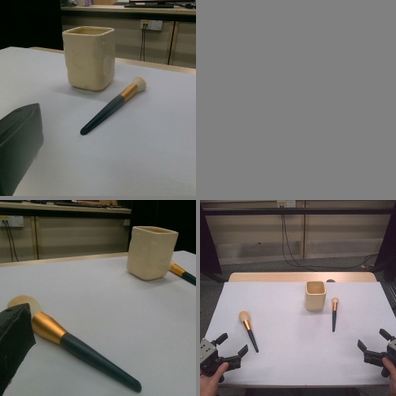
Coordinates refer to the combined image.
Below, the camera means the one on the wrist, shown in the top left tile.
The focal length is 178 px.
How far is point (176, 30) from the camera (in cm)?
139.7
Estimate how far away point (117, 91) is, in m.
0.349
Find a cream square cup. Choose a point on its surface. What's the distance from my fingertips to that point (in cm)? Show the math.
Where the fingertips would meet: pixel (125, 108), depth ≈ 11.2 cm
Cream square cup: pixel (89, 57), depth ≈ 31.0 cm
Forward = object depth - fingertip depth = 31.0 - 11.2 = 19.8 cm
Right of the fingertips ≈ -4.7 cm
Down from the fingertips ≈ -7.6 cm
Straight-line distance = √(forward² + right² + down²) = √(19.8² + (-4.7)² + (-7.6)²) = 21.7 cm
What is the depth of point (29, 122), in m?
0.076
